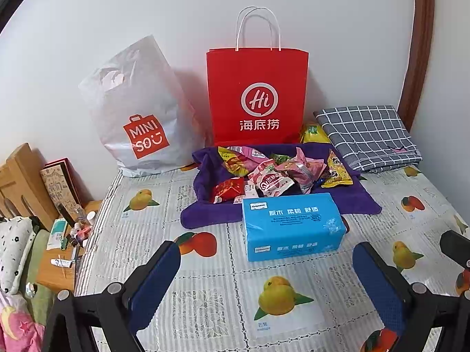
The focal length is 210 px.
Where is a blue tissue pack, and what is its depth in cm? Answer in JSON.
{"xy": [295, 224], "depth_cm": 30.4}
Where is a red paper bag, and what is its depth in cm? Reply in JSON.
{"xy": [257, 88], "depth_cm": 43.4}
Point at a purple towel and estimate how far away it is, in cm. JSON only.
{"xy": [353, 198], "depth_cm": 38.8}
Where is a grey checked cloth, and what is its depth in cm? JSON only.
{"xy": [370, 137], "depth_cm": 57.6}
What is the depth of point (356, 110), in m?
0.60
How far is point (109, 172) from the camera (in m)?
0.58
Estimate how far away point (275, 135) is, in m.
0.52
